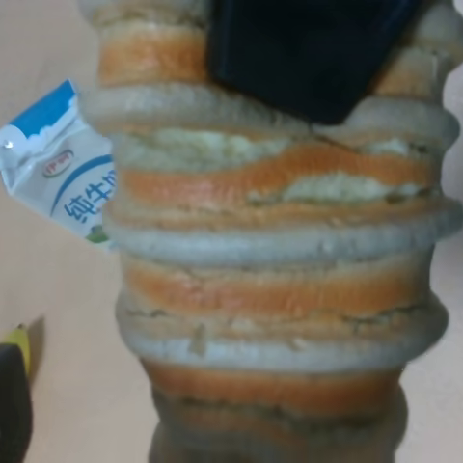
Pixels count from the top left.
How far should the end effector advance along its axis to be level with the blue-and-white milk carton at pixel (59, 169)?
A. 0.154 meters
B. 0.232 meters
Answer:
B
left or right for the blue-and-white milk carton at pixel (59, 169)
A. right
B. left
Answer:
B
